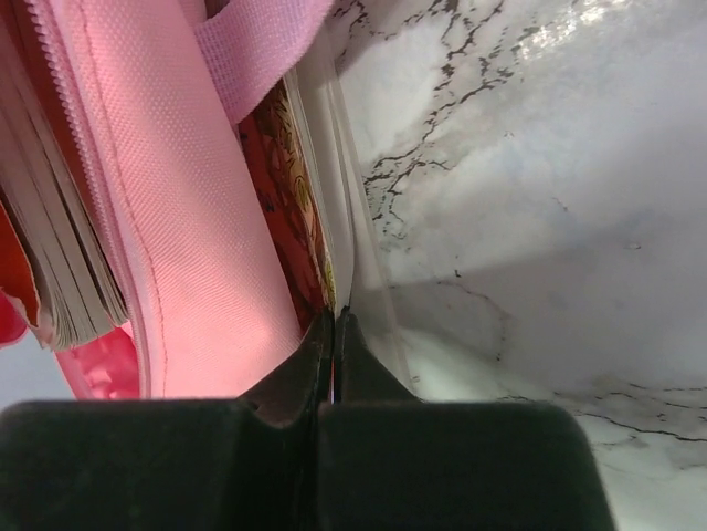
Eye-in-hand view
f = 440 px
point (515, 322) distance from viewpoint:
0.11 m.
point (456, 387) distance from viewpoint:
0.14 m.
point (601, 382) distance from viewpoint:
0.10 m.
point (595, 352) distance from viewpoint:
0.10 m.
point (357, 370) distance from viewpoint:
0.09 m.
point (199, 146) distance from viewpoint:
0.10 m.
